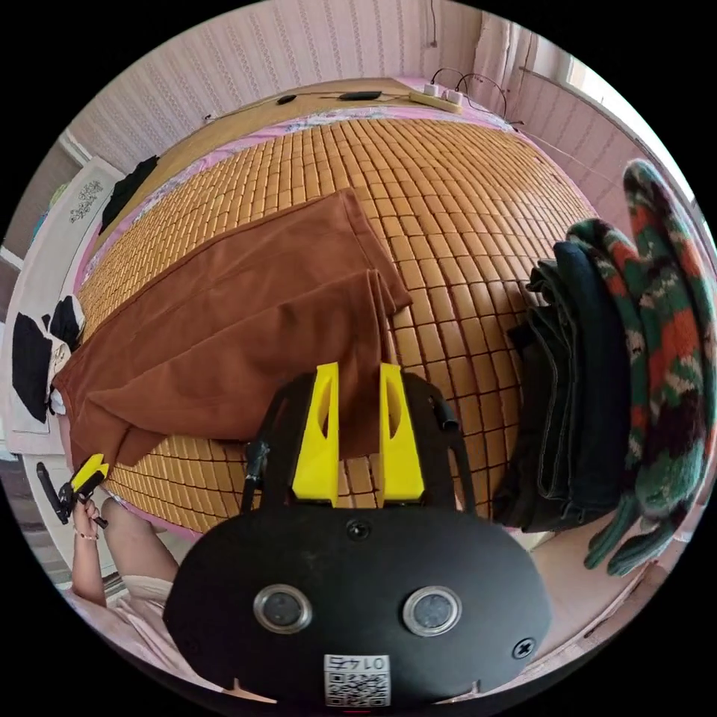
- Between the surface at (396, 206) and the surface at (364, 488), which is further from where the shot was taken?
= surface at (396, 206)
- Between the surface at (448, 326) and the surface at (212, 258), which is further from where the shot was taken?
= surface at (212, 258)
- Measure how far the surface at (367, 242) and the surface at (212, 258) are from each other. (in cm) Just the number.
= 18.6
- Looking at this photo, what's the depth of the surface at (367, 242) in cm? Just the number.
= 17.6
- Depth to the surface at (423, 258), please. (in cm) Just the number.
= 17.5
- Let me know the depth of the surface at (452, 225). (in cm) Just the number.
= 17.9
